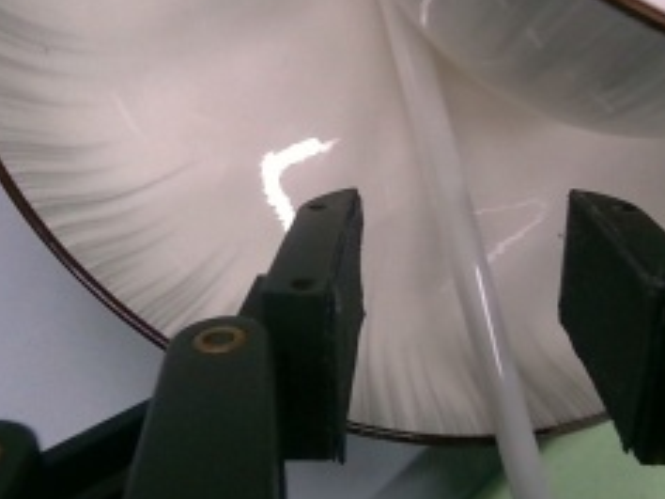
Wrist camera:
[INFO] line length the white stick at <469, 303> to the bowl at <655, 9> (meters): 0.063
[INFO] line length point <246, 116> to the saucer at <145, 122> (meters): 0.020
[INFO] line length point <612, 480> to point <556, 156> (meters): 0.073
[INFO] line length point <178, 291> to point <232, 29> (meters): 0.063
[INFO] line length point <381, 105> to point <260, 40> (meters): 0.030
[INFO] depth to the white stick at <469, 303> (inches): 4.6
